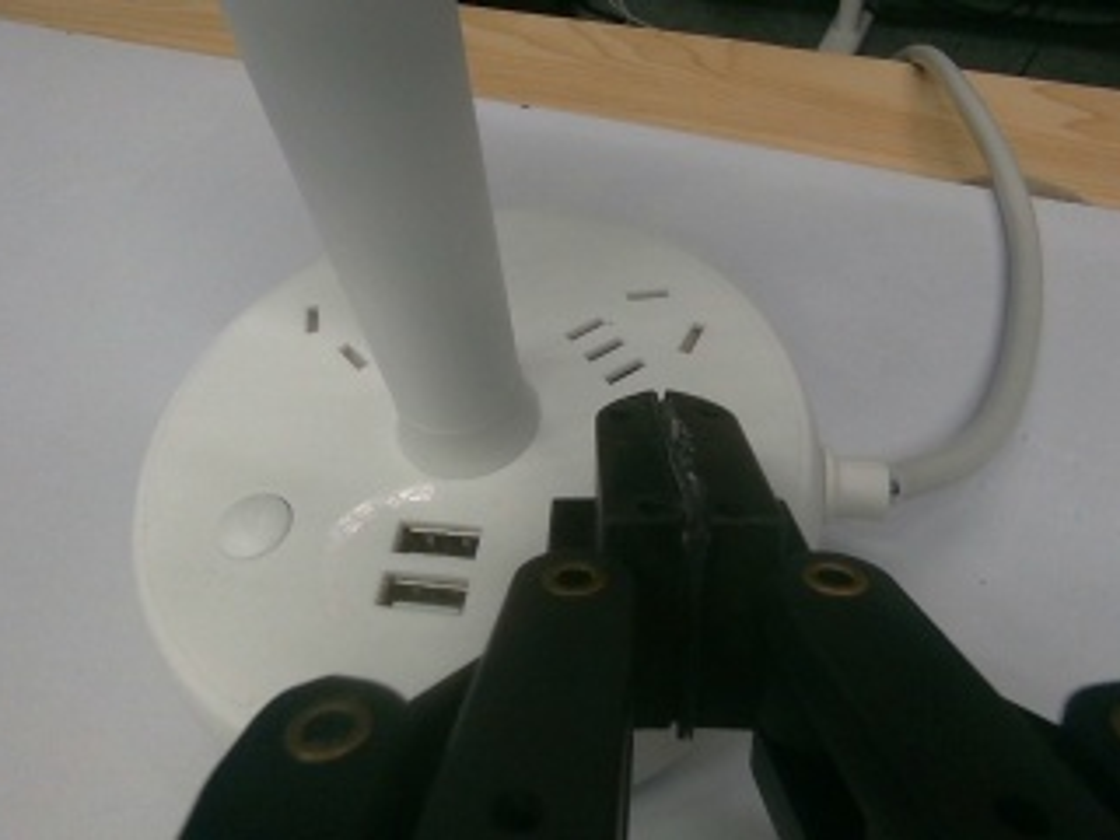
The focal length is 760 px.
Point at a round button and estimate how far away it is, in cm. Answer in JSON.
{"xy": [253, 526], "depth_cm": 12.1}
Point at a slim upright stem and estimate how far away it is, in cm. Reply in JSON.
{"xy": [383, 225], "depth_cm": 8.7}
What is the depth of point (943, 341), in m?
0.174
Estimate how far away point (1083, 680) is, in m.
0.127
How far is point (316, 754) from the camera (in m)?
0.054
